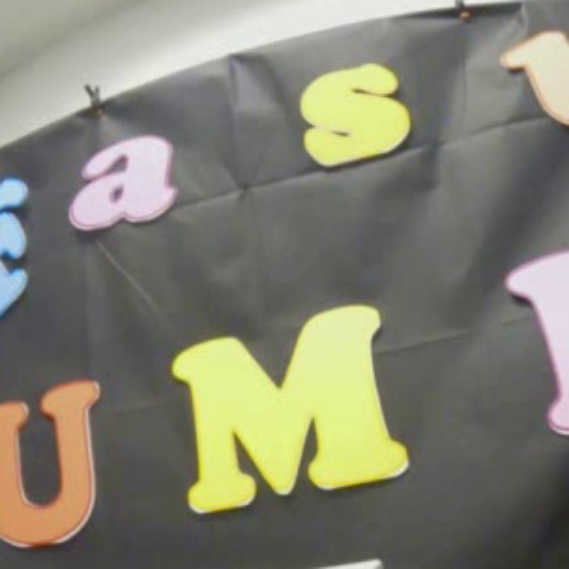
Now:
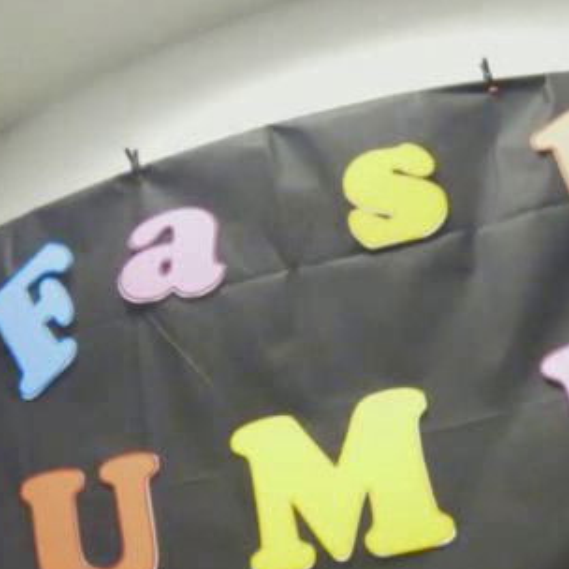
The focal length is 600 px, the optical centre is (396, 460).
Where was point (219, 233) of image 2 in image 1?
[173, 158]
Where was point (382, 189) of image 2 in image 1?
[341, 108]
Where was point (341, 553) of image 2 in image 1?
[283, 485]
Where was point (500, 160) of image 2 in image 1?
[469, 78]
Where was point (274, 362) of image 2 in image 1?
[220, 283]
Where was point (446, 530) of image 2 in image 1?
[397, 460]
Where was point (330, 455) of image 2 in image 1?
[275, 379]
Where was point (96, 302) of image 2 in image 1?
[48, 232]
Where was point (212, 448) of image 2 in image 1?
[154, 374]
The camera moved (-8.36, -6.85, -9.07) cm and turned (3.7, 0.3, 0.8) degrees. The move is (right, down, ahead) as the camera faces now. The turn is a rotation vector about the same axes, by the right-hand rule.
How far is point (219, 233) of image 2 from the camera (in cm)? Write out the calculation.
Same point in image 1: (173, 158)
Lens distortion: too large to triangulate
Depth ≈ 107.7 cm
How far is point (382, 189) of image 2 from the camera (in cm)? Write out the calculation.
Same point in image 1: (341, 108)
Lens distortion: too large to triangulate
Depth ≈ 104.0 cm
